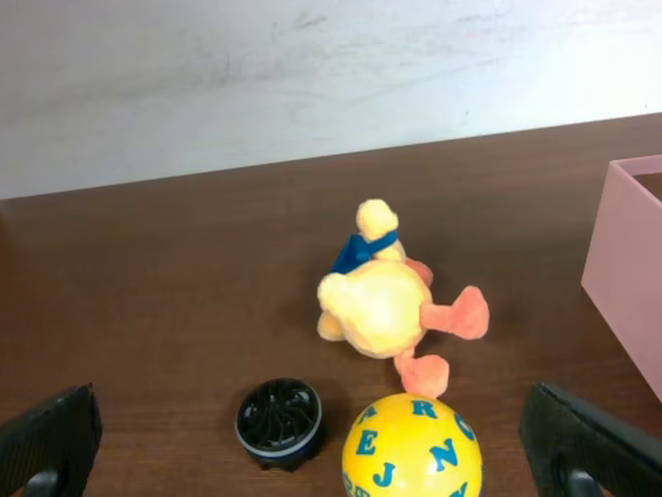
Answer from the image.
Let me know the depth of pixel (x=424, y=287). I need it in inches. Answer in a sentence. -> In this image, the depth of pixel (x=424, y=287) is roughly 12.1 inches.
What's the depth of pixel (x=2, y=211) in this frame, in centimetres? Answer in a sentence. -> Seen from the camera, pixel (x=2, y=211) lies at a depth of 62.7 centimetres.
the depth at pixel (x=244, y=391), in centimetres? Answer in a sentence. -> Pixel (x=244, y=391) appears at a camera distance of 30.8 centimetres.
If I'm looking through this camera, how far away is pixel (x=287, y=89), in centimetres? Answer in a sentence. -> From the viewpoint of this photo, pixel (x=287, y=89) is 57.3 centimetres away.
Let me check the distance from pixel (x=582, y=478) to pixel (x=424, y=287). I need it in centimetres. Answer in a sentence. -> The segment joining pixel (x=582, y=478) and pixel (x=424, y=287) has a length of 22.5 centimetres.
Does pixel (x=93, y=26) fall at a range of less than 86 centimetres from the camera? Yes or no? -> yes
